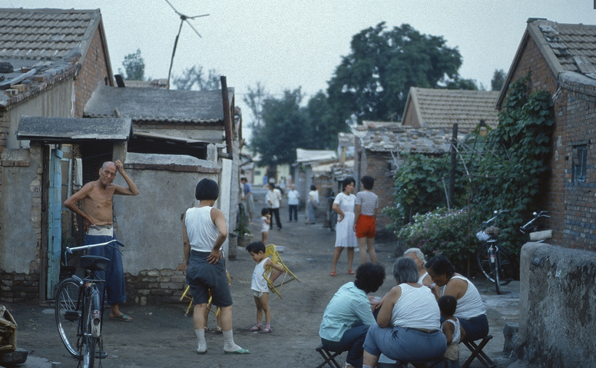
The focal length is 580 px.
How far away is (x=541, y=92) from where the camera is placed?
34.9ft

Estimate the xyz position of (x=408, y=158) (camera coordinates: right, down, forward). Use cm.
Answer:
(289, -66, 1525)

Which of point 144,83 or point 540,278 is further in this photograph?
point 144,83

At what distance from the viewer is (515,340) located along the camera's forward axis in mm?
5775

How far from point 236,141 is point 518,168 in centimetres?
920

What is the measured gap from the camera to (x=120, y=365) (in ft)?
17.9

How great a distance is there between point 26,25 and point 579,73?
11413mm

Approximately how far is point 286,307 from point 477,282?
3923 millimetres

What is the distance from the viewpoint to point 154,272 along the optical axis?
7.92 metres

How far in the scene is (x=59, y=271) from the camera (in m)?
8.22

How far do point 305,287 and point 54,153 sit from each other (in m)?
4.87

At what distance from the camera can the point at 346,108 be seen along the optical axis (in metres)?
44.7

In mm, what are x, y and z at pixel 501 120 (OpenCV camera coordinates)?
(3991, -1252, 11479)

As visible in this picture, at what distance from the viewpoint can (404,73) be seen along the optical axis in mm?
41610

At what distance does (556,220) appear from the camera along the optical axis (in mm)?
10263

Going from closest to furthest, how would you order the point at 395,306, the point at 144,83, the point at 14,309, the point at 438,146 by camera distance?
the point at 395,306
the point at 14,309
the point at 438,146
the point at 144,83

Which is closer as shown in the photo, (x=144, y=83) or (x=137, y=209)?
(x=137, y=209)

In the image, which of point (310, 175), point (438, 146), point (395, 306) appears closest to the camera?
point (395, 306)

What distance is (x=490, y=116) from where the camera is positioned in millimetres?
25675

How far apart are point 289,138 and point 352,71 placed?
10029mm

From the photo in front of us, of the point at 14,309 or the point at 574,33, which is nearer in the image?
the point at 14,309

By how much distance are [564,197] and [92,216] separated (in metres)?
7.63

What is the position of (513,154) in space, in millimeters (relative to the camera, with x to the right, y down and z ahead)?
(4090, -568, 11092)
